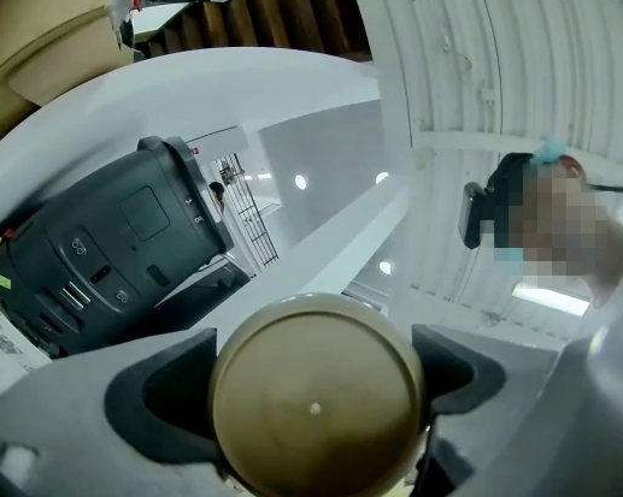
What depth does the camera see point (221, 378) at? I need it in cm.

7.7

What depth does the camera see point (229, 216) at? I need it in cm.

532.3

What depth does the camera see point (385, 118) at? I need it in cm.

113.4

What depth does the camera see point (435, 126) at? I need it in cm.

109.6

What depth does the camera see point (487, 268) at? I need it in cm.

134.4

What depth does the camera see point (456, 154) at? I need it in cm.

110.9

